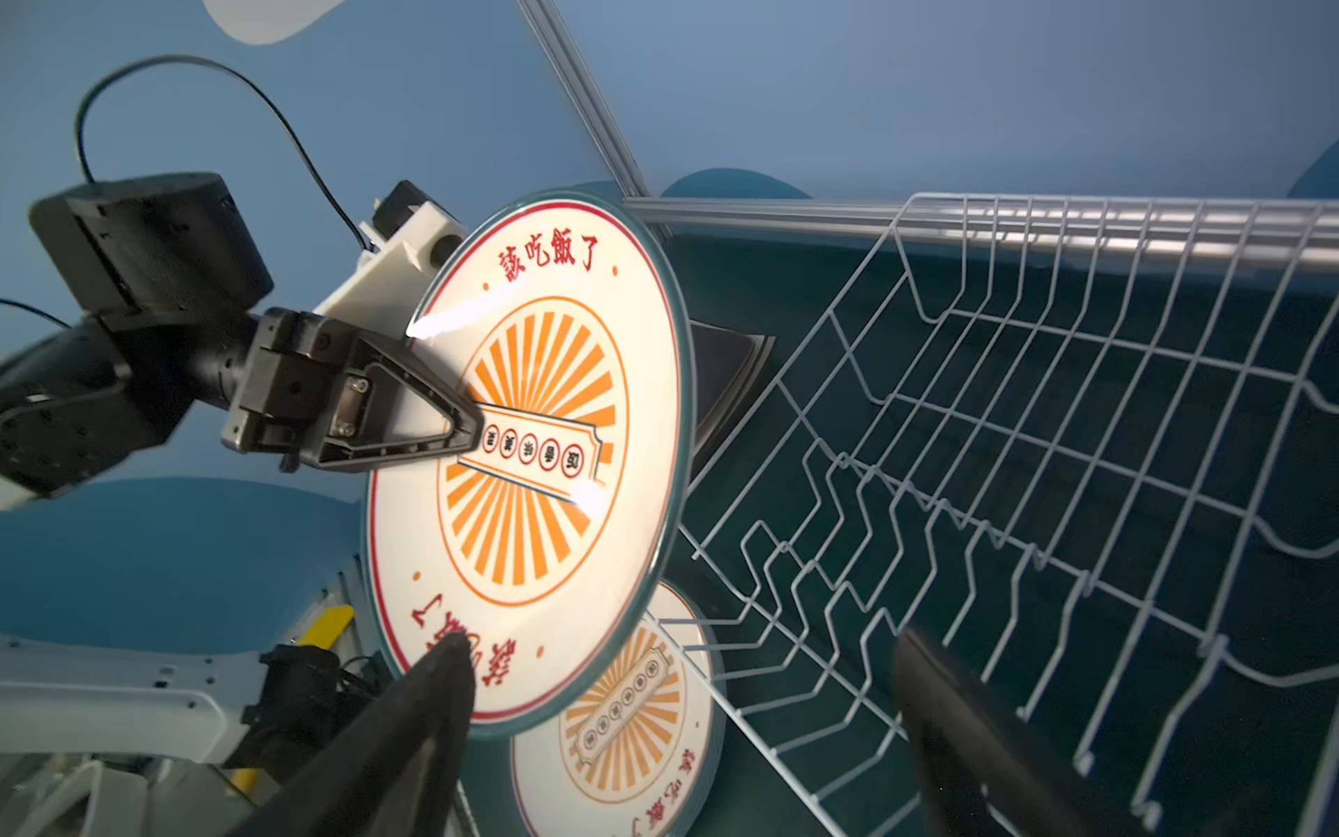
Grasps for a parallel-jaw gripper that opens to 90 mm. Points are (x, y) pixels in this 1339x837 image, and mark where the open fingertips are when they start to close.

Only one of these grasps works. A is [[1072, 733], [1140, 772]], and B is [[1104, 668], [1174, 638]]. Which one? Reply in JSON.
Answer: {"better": "B", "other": "off_balance"}

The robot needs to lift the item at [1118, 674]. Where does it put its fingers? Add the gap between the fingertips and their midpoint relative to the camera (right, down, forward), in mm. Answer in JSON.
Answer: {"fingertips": [[1096, 649], [1145, 681]], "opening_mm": 22, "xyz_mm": [258, 153, 270]}

